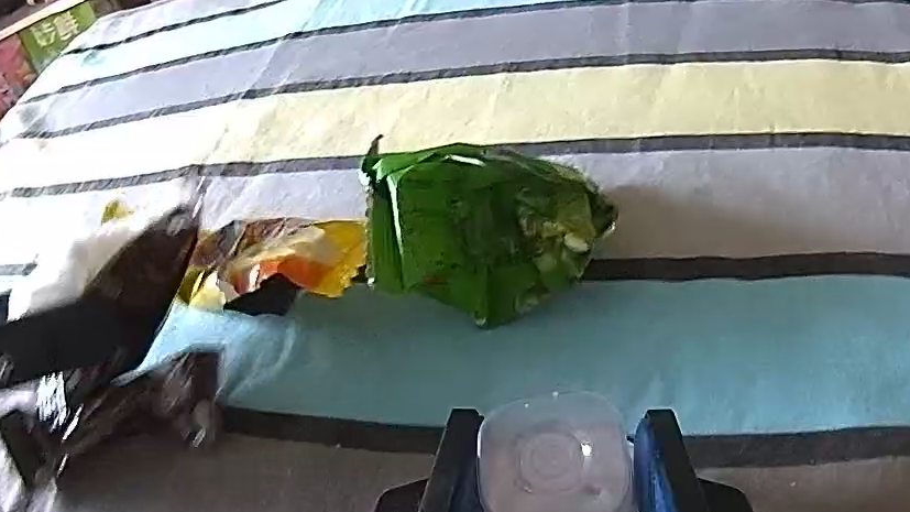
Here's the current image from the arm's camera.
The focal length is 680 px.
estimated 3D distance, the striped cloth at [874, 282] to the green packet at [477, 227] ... 100 mm
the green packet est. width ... 52 mm
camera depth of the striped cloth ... 160 mm
